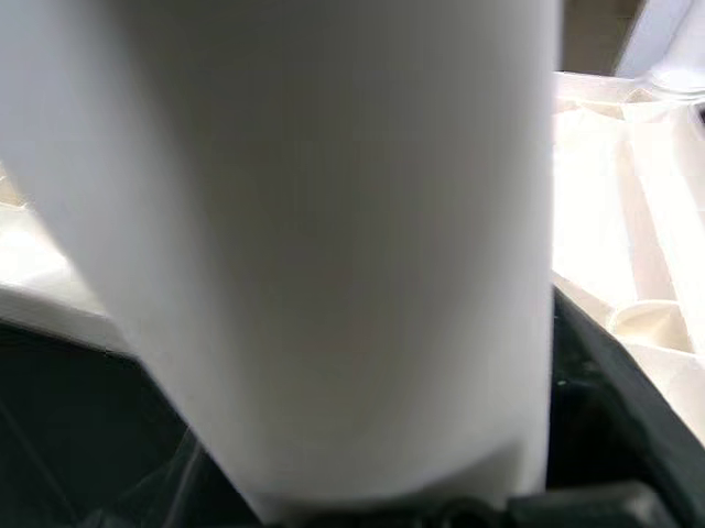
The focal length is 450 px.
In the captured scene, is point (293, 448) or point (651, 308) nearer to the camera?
point (293, 448)

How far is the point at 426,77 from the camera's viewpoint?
4.6 cm

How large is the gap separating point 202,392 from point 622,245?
31.4cm

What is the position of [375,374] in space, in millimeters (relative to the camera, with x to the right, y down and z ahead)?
(3, 15, 58)

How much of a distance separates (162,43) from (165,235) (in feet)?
0.067

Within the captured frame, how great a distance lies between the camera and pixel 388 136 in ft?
0.154

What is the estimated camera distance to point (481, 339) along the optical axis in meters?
0.059

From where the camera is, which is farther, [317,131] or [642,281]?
[642,281]

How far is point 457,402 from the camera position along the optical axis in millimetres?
61

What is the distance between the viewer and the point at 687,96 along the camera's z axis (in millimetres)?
349

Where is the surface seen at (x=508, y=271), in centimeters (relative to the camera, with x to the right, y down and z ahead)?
(2.0, 0.2, 5.7)

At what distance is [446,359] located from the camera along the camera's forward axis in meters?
0.058

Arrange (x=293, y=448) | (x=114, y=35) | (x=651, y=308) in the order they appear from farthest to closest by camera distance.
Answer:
(x=651, y=308)
(x=293, y=448)
(x=114, y=35)

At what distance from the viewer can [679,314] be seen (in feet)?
0.829

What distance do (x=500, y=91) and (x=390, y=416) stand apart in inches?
1.70

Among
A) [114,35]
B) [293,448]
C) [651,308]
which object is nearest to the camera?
[114,35]

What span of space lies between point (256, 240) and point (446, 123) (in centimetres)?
2.4

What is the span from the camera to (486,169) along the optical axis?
5.1cm

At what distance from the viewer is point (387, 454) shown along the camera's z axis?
64 millimetres

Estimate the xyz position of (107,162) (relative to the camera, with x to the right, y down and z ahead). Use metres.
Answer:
(-0.027, -0.011, 0.049)

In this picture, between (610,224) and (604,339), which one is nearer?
(604,339)

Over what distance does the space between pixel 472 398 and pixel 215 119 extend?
0.159 ft
